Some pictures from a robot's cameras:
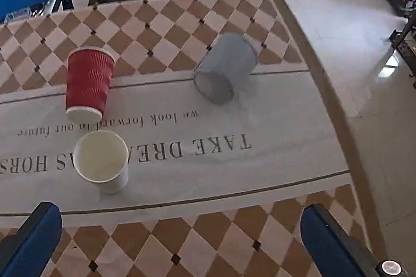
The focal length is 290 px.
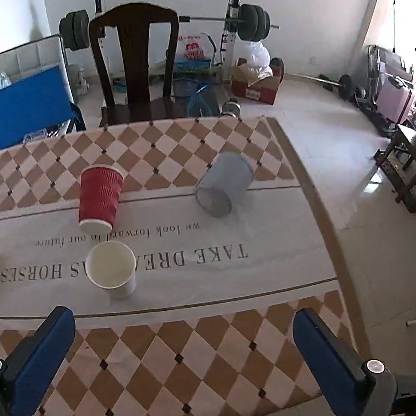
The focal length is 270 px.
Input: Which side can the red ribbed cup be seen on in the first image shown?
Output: left
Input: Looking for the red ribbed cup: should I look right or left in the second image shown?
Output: left
